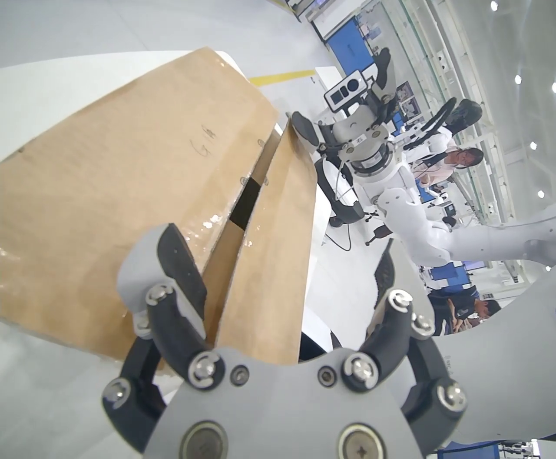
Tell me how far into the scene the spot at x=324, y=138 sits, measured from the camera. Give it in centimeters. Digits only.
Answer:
28.8
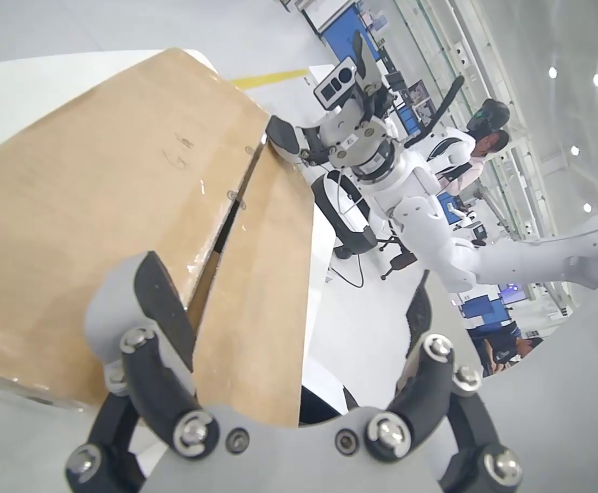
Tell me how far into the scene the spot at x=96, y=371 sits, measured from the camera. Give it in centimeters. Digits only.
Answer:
10.7
